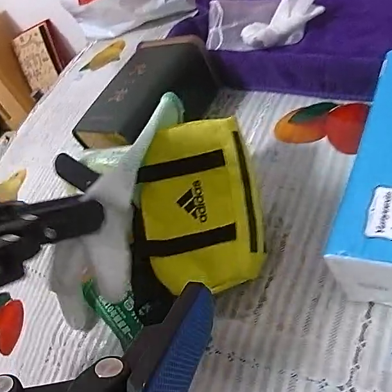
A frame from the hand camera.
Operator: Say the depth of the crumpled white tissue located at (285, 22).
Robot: 36.1 centimeters
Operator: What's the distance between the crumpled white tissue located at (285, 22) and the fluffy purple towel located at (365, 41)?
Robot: 8.4 centimeters
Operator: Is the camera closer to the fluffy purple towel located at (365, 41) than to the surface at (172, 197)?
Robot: No
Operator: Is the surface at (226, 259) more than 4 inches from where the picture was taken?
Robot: Yes
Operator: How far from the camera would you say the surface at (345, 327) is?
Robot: 19.4 centimeters
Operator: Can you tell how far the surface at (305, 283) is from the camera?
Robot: 22.1 centimeters
